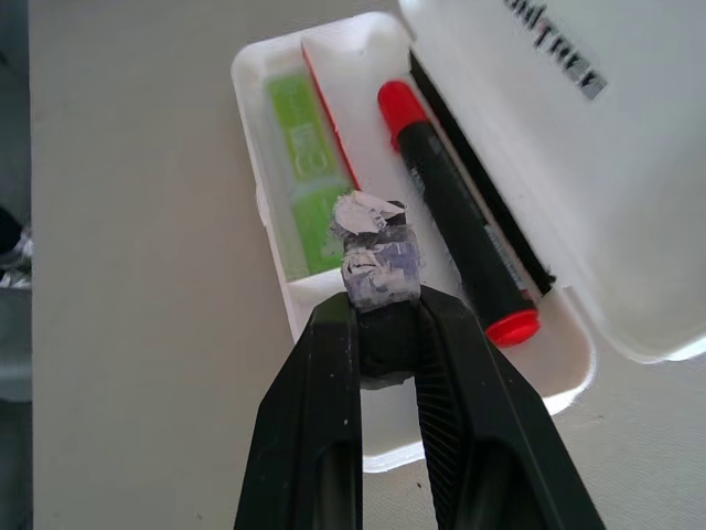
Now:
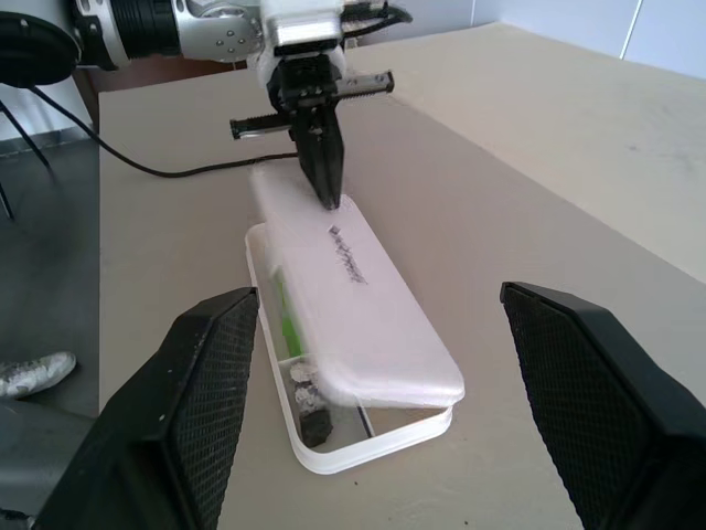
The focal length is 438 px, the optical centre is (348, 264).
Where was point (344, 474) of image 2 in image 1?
[402, 466]
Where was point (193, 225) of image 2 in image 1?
[159, 53]
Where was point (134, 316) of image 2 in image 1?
[79, 200]
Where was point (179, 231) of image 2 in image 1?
[139, 62]
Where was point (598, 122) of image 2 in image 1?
out of view
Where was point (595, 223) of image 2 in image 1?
out of view
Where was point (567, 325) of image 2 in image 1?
on the gripper
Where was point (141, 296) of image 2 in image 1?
[89, 168]
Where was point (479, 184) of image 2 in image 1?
out of view
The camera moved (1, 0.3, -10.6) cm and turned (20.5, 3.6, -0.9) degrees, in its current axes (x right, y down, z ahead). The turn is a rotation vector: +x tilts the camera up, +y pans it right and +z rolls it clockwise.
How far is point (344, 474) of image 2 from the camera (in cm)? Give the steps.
Same point in image 1: (402, 466)
Lens distortion: small
Without the rotation = (402, 466) rotated by (-20.5, -3.6, 0.9) degrees = (380, 704)
Parallax in y = 704 - 474 = 230 px
Pixels from centre = 704 - 264 = 440 px
Depth = (focal length * move down - pixels from centre * move ahead) / parallax = (438 * 0.3 - 440 * (-10.6)) / 230 = (131.4 - (-4664)) / 230 = 4795.4 / 230 = 20.8 cm
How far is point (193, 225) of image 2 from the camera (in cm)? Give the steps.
Same point in image 1: (159, 53)
Lens distortion: small
Without the rotation = (159, 53) rotated by (-20.5, -3.6, 0.9) degrees = (148, 218)
Parallax in x = 148 - 193 = -45 px
Pixels from centre = 148 - 348 = -200 px
Depth = (focal length * move right - pixels from centre * move ahead) / parallax = (438 * 1 - (-200) * (-10.6)) / (-45) = (438 - 2120) / (-45) = -1682 / (-45) = 37.4 cm
